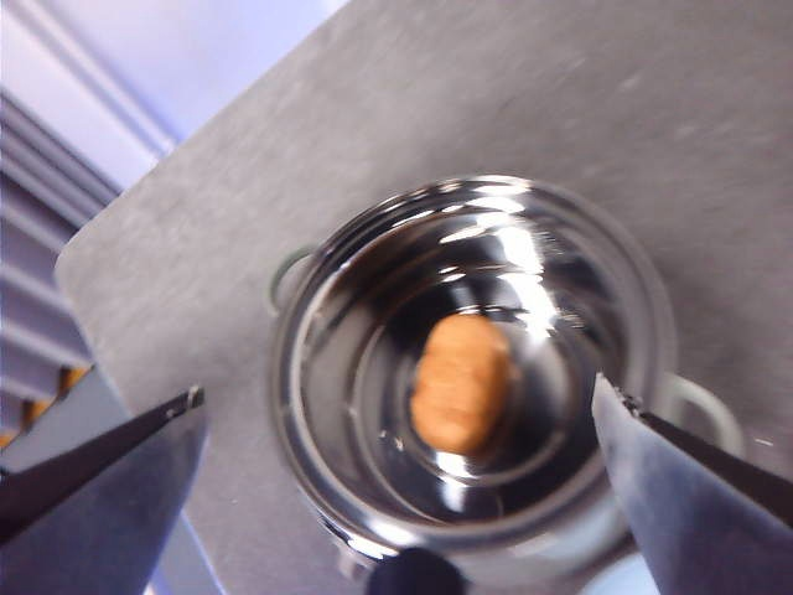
Could you tell me the width of the orange-brown potato? [millimeters] No need to be exact. Answer: 62 mm
The length of the orange-brown potato is what? [millimeters] No need to be exact. Answer: 90 mm
Looking at this photo, what's the depth of the orange-brown potato? [millimeters] No need to be exact. Answer: 344 mm
